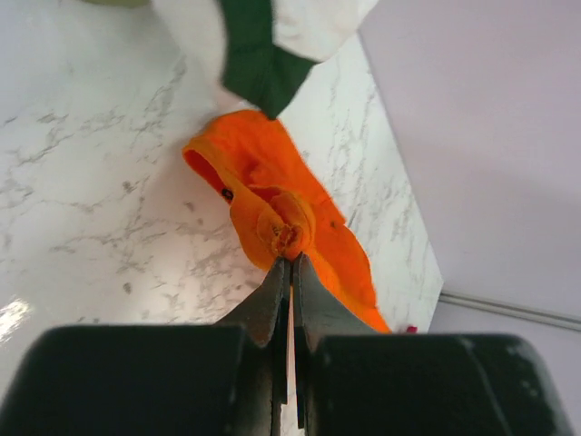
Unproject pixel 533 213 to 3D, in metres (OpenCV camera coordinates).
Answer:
(0.443, -0.011, 0.656)

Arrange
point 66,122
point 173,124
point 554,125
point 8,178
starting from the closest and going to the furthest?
point 8,178 → point 66,122 → point 173,124 → point 554,125

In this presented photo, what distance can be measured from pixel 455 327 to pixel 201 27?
1.004 m

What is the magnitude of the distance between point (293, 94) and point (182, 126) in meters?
0.135

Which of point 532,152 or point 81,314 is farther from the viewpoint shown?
point 532,152

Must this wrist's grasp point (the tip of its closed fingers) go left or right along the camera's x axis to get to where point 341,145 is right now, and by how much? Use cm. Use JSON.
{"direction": "right", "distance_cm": 7.1}

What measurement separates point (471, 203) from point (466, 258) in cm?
20.7

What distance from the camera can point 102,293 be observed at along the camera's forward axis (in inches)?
11.16

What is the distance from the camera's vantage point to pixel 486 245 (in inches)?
31.05

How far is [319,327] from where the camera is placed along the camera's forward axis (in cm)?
7.8

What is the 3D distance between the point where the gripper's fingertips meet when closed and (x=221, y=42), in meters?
0.118

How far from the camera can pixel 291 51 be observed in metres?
0.203

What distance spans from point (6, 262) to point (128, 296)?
91 mm

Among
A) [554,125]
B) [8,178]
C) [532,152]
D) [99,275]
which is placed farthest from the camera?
[532,152]

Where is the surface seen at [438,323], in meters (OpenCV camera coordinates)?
(0.401, 0.293, 0.990)

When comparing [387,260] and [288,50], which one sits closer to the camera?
[288,50]

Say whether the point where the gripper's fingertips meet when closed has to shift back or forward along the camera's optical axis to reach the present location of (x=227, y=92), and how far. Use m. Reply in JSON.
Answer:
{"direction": "forward", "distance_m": 0.065}

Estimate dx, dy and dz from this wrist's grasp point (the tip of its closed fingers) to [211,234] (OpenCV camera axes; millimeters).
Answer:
(-83, -3, 213)

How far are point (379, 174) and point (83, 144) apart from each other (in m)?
0.485

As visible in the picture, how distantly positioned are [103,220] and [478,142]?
57.6 centimetres

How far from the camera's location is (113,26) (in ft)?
0.897

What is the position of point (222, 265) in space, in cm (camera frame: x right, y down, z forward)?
(-7.7, 4.9, 37.8)

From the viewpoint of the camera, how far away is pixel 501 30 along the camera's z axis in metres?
0.456

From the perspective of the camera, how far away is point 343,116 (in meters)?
0.535

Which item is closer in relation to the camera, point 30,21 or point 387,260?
point 30,21

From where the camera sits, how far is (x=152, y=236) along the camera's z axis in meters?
0.313

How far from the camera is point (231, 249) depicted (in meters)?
0.385
